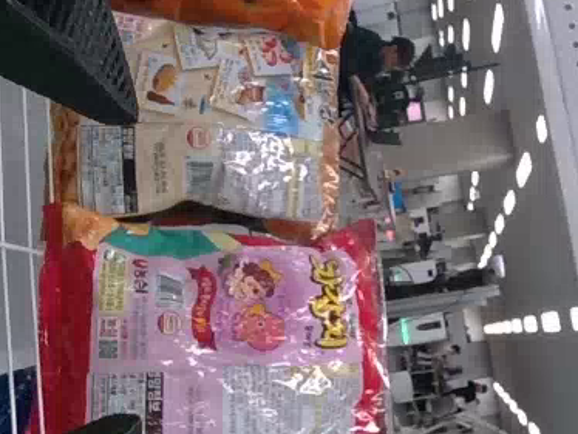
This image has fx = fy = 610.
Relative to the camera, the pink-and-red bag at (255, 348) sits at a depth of 39.2 centimetres.
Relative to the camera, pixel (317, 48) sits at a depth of 45.9 centimetres.
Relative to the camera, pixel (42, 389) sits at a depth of 37.6 centimetres.
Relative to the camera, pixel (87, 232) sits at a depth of 39.2 centimetres.
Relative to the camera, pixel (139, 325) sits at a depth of 37.1 centimetres.
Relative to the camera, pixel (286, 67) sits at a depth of 45.5 centimetres.
